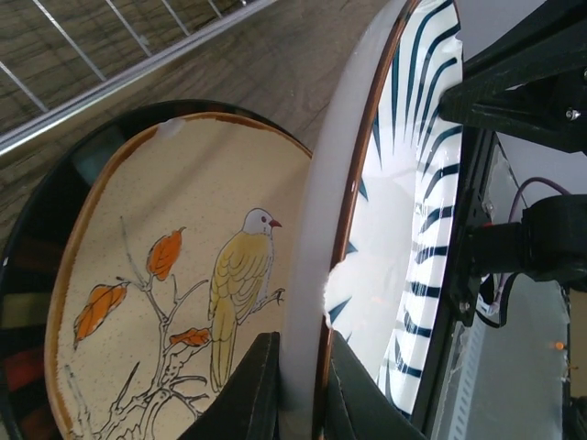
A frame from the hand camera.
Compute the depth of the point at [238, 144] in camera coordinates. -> ~20.3 centimeters
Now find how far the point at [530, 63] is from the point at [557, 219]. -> ~28.4 centimeters
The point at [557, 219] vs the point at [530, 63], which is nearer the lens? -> the point at [530, 63]
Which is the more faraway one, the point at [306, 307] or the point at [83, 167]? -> the point at [83, 167]
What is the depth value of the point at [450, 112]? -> ~18.4 centimeters
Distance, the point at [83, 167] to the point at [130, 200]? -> ~2.3 centimeters
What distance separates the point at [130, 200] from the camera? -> ~16.1 centimeters
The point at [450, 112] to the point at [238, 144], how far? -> ~11.5 centimeters
